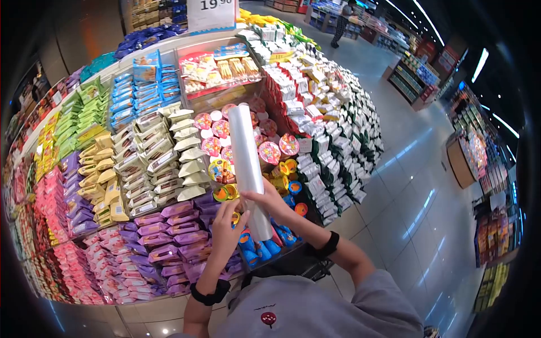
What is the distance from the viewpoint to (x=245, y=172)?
0.373 metres

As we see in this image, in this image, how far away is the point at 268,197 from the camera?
361 millimetres

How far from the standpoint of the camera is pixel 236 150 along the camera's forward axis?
1.211 ft

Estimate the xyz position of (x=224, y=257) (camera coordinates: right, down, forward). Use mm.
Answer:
(-85, 180, 319)

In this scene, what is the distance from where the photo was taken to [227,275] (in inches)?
18.80

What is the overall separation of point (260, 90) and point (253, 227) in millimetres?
533

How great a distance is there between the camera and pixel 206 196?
0.498 m

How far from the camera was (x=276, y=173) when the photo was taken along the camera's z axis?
57.6 centimetres

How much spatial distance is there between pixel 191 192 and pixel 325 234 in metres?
0.347

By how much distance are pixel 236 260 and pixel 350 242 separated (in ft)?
1.294

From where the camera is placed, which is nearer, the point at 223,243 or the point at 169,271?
the point at 223,243

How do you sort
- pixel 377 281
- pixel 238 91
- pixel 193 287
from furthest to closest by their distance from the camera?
pixel 238 91 → pixel 193 287 → pixel 377 281

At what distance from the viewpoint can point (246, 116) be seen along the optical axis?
14.74 inches

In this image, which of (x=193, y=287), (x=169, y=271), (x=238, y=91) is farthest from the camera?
(x=238, y=91)

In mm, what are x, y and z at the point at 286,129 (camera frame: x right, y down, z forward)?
(72, -142, 606)

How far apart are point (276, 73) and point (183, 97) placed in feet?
1.126

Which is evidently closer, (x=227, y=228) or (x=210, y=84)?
(x=227, y=228)

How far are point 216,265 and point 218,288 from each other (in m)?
0.095

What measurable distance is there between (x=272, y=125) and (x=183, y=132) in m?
0.334

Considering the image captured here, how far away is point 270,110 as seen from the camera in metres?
0.677

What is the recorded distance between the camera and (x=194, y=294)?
0.292 metres

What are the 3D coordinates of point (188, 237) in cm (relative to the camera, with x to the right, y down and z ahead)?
(-23.0, 20.2, 45.2)

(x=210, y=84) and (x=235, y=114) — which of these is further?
(x=210, y=84)
